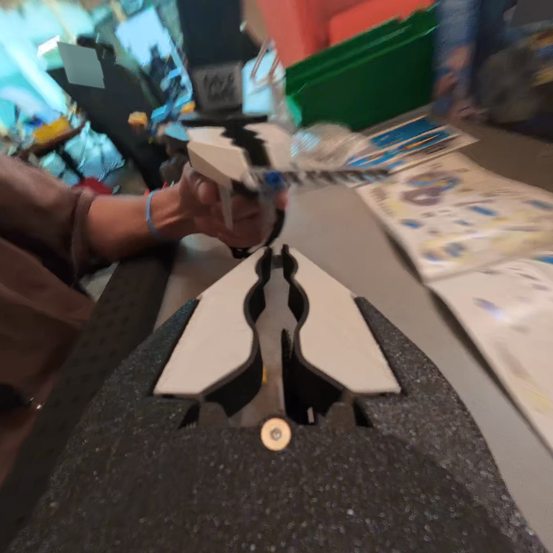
point (479, 169) or point (312, 156) in front	point (479, 169)
point-to-point distance point (479, 169)–point (273, 69) (cm)	93
range to point (12, 382) (cm)	28
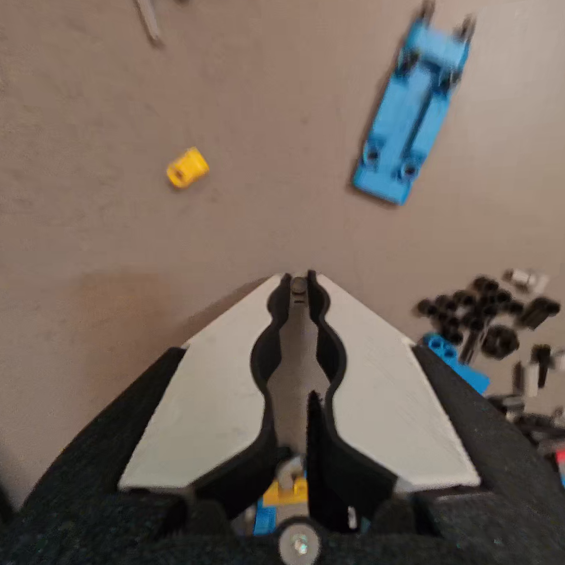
point (337, 398) or point (304, 58) in front	point (337, 398)
point-to-point distance point (153, 98)–point (16, 21) (cm)	5
range to point (153, 98) (cm)	15
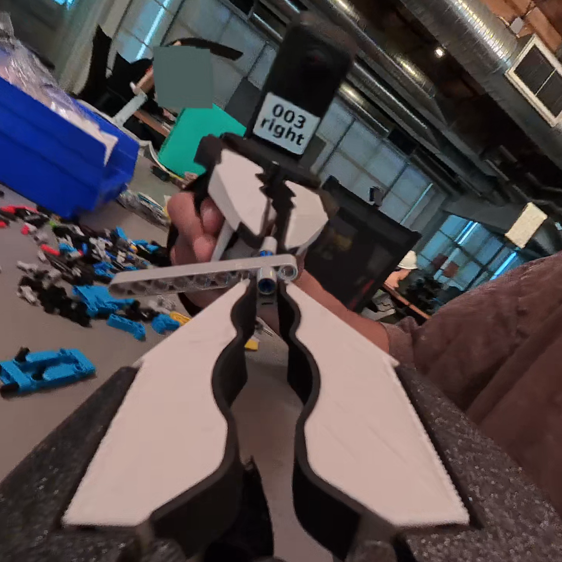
point (556, 401) or point (272, 90) in front	point (272, 90)
point-to-point distance point (272, 90)–point (499, 445) (cm)	34
range to point (499, 445) (cm)	35
